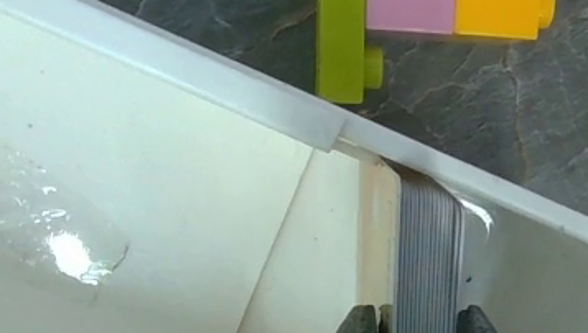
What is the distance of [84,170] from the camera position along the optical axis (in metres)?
0.184

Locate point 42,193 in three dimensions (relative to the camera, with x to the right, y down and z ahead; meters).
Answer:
(-0.059, 0.007, 0.185)

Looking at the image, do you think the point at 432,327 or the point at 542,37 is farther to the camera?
the point at 542,37

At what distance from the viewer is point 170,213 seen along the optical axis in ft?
0.607

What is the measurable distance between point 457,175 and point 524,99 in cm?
7.6

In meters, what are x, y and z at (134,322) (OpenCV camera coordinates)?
(-0.040, 0.040, 0.189)

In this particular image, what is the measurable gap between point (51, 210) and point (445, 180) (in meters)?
0.104

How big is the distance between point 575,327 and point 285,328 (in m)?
0.079

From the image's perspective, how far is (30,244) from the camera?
0.187m

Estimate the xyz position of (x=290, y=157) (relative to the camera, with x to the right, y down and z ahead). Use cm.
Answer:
(0.0, -0.2, 18.4)

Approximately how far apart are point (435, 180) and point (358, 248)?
53 millimetres

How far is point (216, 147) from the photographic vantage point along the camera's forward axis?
0.184m

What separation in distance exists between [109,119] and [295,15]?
0.171 ft

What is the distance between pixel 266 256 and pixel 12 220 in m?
0.061

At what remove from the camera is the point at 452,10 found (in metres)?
0.156

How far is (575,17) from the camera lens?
0.609 ft

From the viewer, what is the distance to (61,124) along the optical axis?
0.183 meters

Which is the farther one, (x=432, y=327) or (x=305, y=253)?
(x=305, y=253)

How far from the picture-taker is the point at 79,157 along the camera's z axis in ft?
0.603

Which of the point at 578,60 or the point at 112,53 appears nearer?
the point at 112,53

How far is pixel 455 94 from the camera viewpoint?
0.620ft
